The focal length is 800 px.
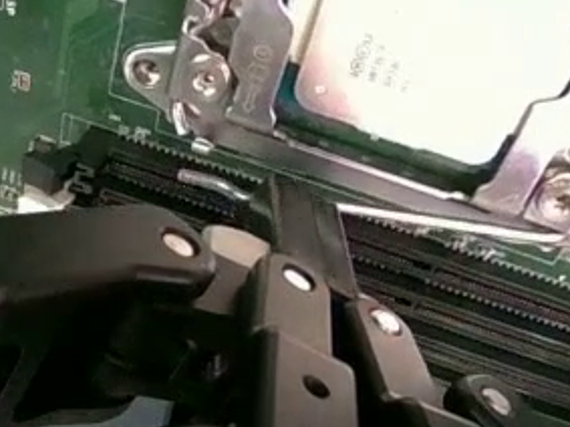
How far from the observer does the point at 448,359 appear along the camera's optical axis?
0.594ft

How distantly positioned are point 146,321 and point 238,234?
33 millimetres

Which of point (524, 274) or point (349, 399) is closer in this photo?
point (349, 399)

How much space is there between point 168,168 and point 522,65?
7.0cm

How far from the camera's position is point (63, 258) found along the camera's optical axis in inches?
3.75

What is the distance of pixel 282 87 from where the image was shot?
0.484 feet

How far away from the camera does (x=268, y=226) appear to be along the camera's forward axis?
0.466ft

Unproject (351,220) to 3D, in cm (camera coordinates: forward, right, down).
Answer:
(16.6, 1.3, 0.2)

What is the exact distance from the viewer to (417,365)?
120 millimetres

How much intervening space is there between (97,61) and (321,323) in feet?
0.255

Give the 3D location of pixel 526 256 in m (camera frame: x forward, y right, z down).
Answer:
(0.166, 0.049, 0.009)

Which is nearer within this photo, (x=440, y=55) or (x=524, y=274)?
(x=440, y=55)

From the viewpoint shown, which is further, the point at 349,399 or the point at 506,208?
the point at 506,208

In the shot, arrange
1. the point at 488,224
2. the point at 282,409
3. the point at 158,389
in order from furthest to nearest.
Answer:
the point at 488,224
the point at 158,389
the point at 282,409

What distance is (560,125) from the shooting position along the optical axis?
143 millimetres

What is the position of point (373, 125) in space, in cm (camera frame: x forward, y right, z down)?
(14.7, 1.6, -1.6)

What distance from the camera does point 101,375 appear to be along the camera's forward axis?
0.105 m

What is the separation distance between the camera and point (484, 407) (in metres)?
0.115

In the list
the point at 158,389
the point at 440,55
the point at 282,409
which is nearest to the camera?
the point at 282,409

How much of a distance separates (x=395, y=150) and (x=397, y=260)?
0.091 feet

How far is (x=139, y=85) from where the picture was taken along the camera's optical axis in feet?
0.517
